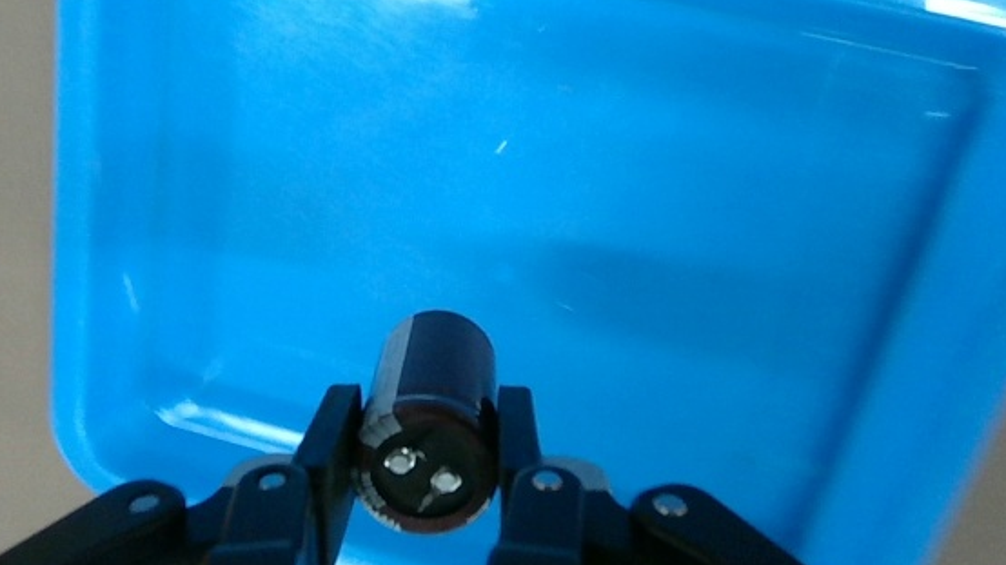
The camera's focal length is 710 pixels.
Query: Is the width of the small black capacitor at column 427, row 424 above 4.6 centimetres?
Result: Nope.
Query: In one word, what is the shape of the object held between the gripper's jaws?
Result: Cylindrical
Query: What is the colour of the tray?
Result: The tray is blue.
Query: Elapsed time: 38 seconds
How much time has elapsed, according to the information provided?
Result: The elapsed time is 38 seconds.
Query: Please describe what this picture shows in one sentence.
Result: A black two-jawed gripper holds a dark cylindrical capacitor over an otherwise empty blue tray.
